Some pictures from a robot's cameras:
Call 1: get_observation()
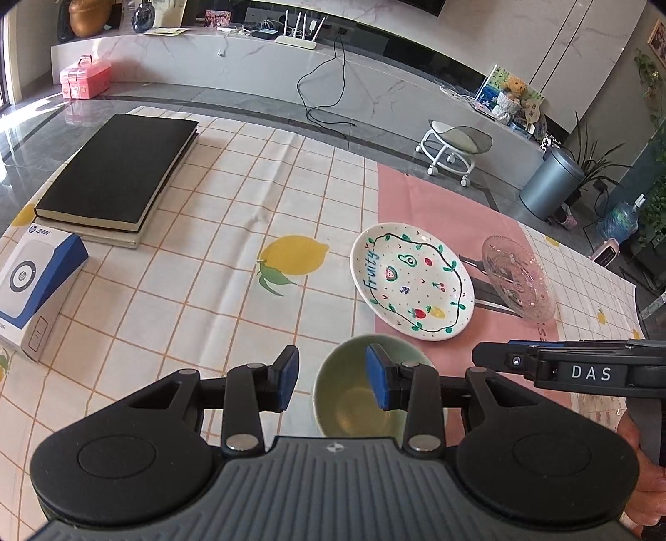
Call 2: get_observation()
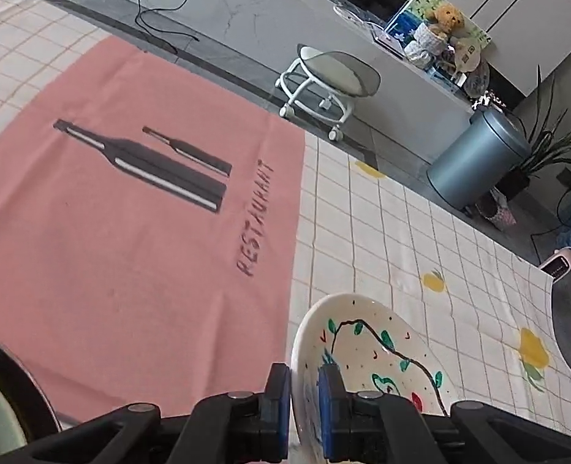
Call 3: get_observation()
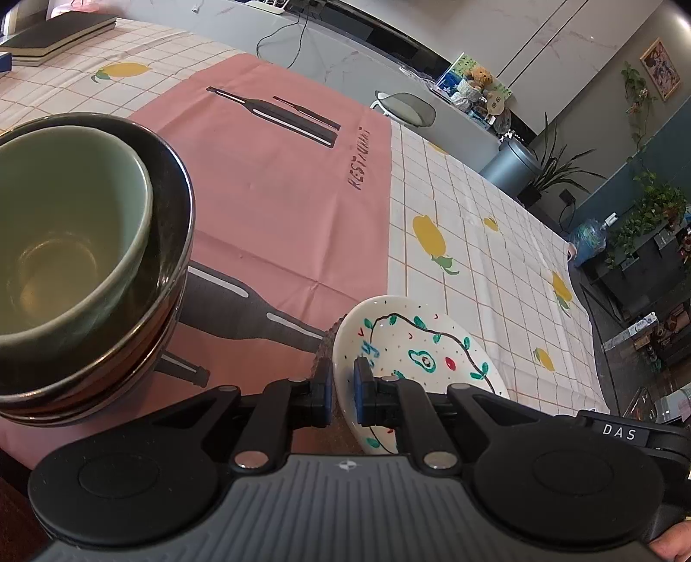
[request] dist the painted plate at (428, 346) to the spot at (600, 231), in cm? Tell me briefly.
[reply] I'd say 258.3 centimetres.
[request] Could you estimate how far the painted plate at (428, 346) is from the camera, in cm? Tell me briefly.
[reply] Looks like 21.4 centimetres.
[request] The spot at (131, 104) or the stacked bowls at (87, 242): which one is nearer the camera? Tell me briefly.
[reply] The stacked bowls at (87, 242) is nearer.
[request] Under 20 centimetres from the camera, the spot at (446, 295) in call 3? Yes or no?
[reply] no
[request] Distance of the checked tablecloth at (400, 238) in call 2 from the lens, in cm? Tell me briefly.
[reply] Its depth is about 55.9 centimetres.
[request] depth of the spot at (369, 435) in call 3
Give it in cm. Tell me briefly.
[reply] It's 14.9 centimetres away.
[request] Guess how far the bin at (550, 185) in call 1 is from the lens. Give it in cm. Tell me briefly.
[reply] 134.9 centimetres or so.
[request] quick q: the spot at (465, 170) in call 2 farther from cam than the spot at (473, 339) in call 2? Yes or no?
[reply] yes
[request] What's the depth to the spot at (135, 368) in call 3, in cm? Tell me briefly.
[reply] It's about 8.5 centimetres away.
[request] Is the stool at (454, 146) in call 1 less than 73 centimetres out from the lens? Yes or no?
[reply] no
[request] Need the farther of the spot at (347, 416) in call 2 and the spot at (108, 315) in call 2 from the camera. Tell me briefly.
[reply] The more distant is the spot at (108, 315) in call 2.
